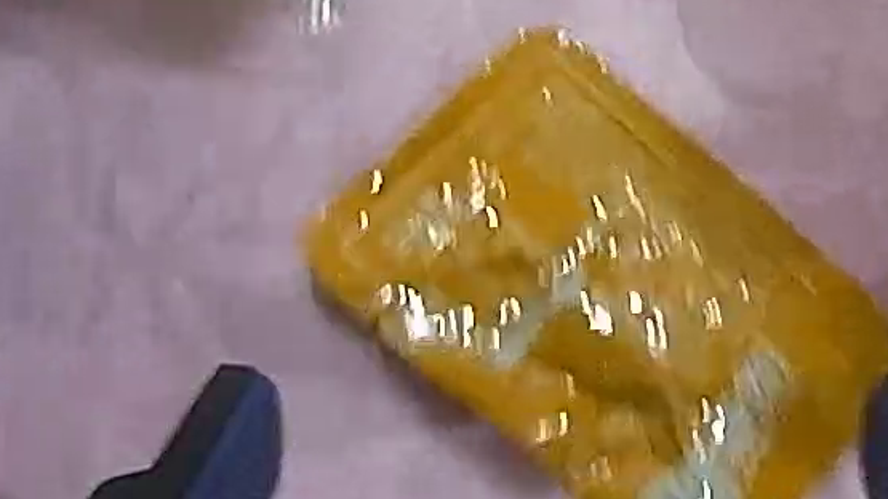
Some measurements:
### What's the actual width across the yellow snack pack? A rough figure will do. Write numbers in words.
six centimetres

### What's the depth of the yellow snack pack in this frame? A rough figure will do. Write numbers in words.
sixteen centimetres

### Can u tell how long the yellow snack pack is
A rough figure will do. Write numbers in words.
nine centimetres

